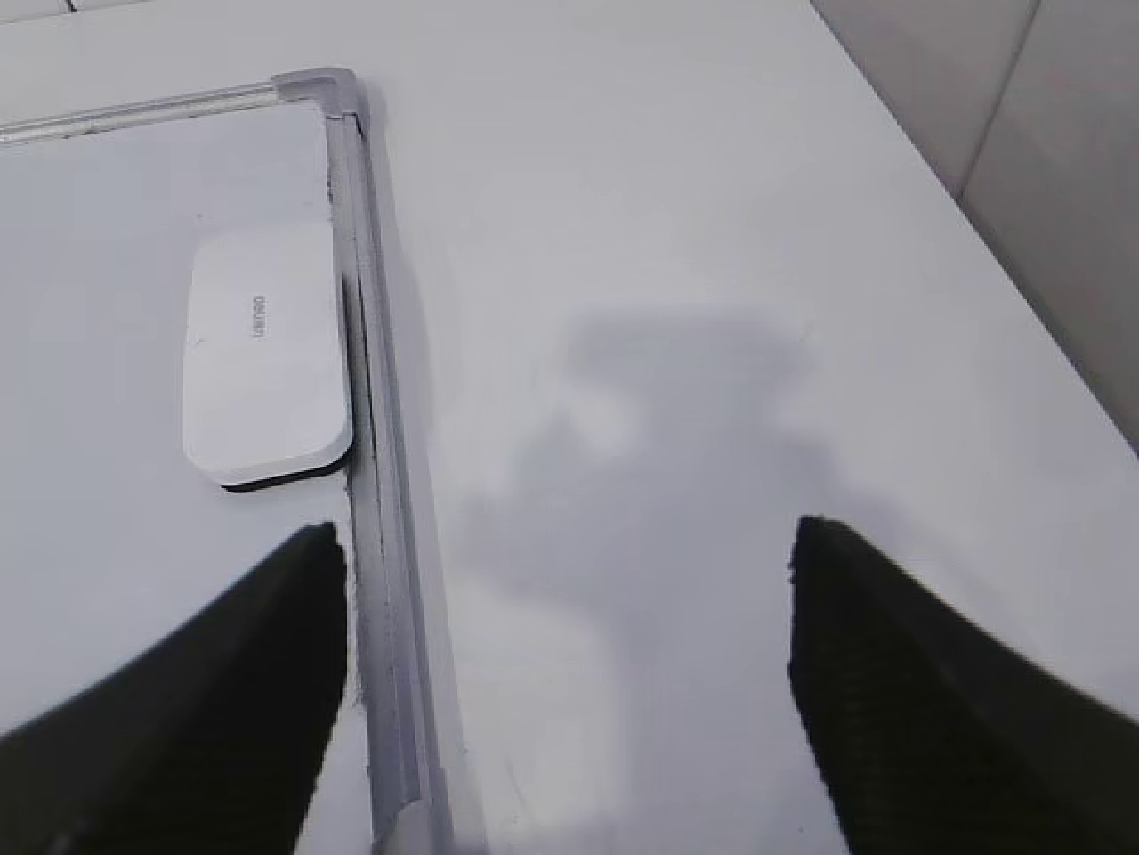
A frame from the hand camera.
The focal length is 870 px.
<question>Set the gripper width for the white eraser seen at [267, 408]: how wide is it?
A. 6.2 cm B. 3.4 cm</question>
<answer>A.</answer>
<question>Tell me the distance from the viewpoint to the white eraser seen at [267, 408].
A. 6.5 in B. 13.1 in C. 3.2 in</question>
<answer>B.</answer>
